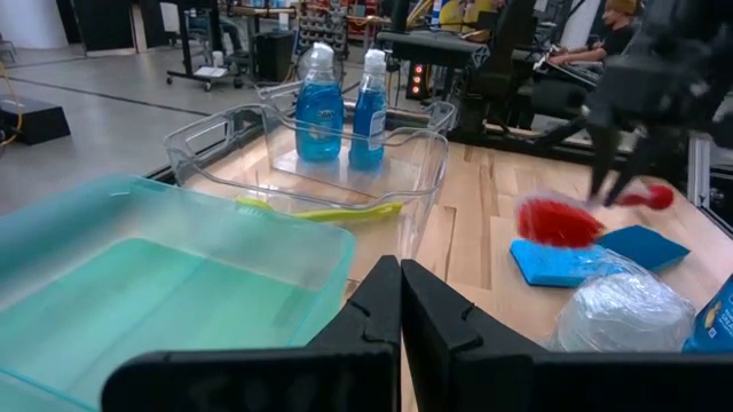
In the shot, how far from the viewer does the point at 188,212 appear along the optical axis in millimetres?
354

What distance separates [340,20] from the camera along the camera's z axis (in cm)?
345.7

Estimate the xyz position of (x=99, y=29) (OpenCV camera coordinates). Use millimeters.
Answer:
(-2819, -1886, 3821)

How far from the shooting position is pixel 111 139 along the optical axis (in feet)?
8.016

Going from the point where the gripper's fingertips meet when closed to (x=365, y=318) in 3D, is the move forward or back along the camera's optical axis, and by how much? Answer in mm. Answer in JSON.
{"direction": "back", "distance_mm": 40}

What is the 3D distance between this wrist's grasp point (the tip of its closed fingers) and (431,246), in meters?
0.327

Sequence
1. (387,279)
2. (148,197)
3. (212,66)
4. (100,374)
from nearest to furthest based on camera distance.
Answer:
(387,279) < (100,374) < (148,197) < (212,66)

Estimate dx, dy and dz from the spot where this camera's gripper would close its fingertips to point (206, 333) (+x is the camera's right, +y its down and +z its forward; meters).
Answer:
(-0.138, 0.078, 0.180)

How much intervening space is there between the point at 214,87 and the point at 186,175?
3.420 m

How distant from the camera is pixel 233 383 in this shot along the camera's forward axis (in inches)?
1.42

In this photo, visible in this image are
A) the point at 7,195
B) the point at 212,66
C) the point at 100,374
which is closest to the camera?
the point at 100,374

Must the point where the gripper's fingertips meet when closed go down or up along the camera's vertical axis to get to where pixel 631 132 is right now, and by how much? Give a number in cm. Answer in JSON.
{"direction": "up", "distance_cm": 8.8}

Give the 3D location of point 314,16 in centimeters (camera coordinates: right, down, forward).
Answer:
(-52.1, -182.6, 348.0)

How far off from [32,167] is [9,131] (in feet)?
1.936

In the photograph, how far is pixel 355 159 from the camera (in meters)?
0.525

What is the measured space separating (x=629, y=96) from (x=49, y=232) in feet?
1.688

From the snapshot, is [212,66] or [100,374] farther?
[212,66]

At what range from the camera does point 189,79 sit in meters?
3.564

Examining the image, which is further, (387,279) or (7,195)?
(7,195)

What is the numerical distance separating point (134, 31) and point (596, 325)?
200.74 inches

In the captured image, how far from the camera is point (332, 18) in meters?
3.466

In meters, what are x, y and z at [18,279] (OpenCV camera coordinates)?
(-0.289, 0.057, 0.302)

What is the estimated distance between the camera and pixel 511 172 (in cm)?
61.2

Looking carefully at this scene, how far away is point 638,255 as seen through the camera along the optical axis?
41.9 centimetres

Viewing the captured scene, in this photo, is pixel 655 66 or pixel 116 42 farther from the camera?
pixel 116 42

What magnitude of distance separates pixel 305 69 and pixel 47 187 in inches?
84.29

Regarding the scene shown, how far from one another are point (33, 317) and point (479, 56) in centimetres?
70.6
